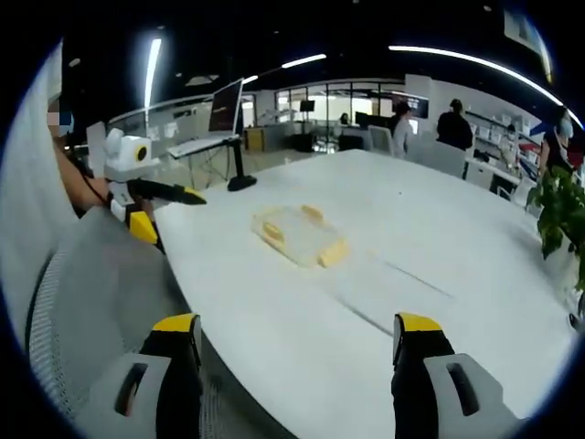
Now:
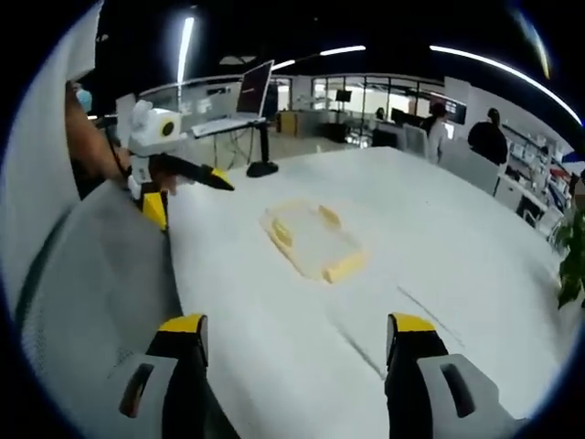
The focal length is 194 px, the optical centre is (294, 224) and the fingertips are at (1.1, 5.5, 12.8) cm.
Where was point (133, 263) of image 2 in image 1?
[131, 276]
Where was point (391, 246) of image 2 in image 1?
[373, 231]
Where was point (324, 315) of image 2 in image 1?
[325, 293]
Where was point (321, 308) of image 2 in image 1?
[321, 288]
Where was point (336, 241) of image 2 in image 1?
[324, 233]
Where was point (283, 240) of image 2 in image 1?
[276, 238]
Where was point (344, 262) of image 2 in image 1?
[334, 248]
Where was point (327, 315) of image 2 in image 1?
[328, 293]
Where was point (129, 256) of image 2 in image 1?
[125, 271]
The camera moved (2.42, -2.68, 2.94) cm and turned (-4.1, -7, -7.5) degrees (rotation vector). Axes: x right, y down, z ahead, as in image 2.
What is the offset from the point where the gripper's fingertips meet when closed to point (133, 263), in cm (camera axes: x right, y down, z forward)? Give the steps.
Match in image 1: (131, 276)
Lens distortion: too large to triangulate
Depth: about 20.3 cm
Right of the camera: about -23.0 cm
Down from the camera: about 5.7 cm
Offset = (right, down, depth) - fingertips = (-23.0, 5.7, 20.3) - (1.1, 5.5, 12.8) = (-24.1, 0.2, 7.5) cm
Between the fingers? no
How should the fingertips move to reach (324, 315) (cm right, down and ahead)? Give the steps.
Match in image 1: (325, 293)
Lens distortion: too large to triangulate
Depth: about 20.7 cm
Right of the camera: about 3.6 cm
Down from the camera: about 10.6 cm
Offset = (right, down, depth) - fingertips = (3.6, 10.6, 20.7) - (1.1, 5.5, 12.8) = (2.5, 5.1, 7.9) cm
Between the fingers? no
